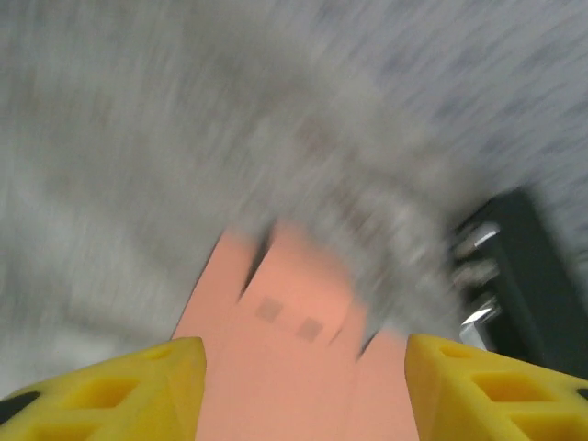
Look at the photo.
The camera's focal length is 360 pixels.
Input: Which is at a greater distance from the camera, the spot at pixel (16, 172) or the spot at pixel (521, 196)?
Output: The spot at pixel (521, 196)
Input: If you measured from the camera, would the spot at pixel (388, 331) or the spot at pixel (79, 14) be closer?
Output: The spot at pixel (79, 14)
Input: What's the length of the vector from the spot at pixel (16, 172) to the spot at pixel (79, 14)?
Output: About 145mm
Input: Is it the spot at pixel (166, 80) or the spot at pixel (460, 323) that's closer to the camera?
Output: The spot at pixel (166, 80)
